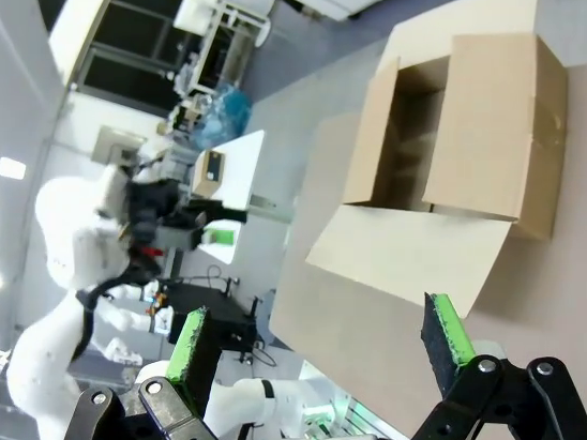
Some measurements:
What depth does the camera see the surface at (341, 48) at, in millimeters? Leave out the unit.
2764

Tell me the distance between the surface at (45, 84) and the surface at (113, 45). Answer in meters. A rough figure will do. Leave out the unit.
1.26

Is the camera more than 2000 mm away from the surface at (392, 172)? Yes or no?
no

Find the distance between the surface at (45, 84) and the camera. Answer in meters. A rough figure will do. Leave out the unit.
3.62

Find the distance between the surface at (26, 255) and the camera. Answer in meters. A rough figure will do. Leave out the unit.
4.17

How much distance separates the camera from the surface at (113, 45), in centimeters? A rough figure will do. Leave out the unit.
451

